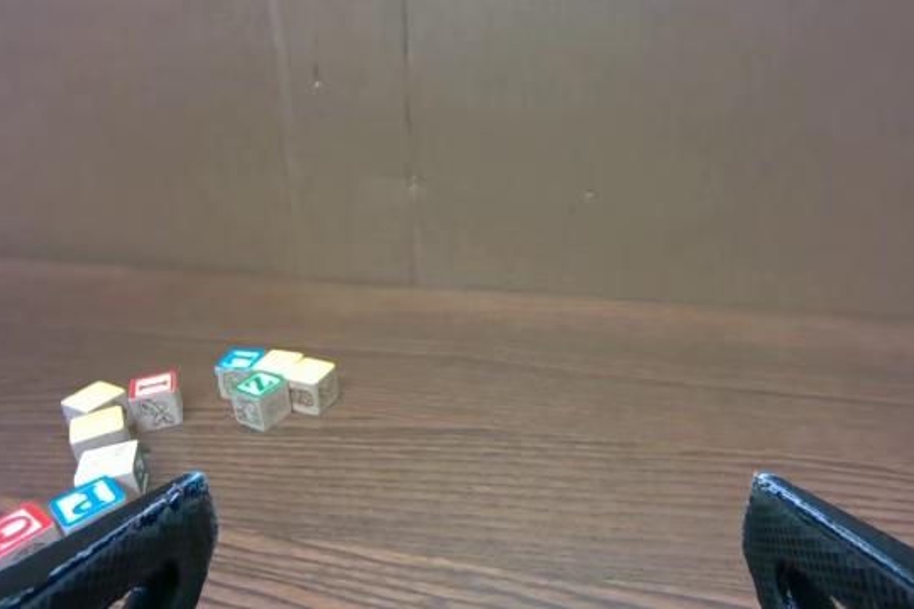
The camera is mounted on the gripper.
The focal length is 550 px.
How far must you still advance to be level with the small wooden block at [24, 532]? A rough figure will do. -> Roughly 0.13 metres.
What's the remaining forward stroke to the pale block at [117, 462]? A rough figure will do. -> Roughly 0.19 metres.
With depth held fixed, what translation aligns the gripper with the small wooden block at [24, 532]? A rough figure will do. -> Go 0.24 metres to the left and 0.16 metres down.
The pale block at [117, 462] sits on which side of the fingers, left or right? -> Left, as far as I can tell.
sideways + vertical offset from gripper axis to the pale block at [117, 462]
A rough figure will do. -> Aligning the claw with the pale block at [117, 462] in the gripper frame takes 0.22 metres to the left and 0.16 metres down.
